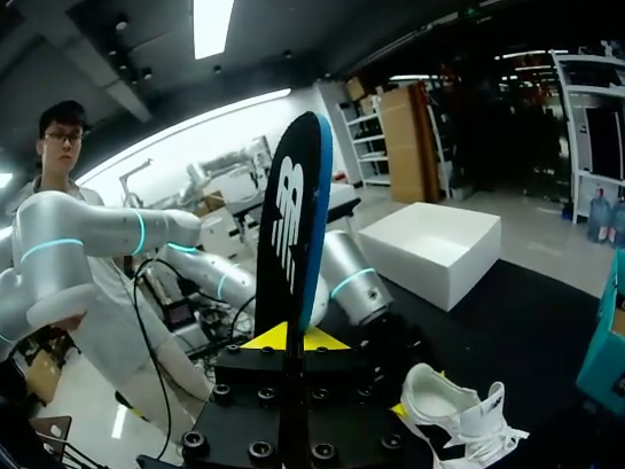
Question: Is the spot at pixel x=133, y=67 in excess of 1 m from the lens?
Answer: yes

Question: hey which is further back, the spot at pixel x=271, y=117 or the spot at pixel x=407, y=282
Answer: the spot at pixel x=271, y=117

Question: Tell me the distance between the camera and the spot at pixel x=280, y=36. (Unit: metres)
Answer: 3.17 m

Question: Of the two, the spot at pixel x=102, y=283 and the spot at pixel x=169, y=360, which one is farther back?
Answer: the spot at pixel x=169, y=360

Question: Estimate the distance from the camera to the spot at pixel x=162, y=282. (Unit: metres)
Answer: 1.79 m

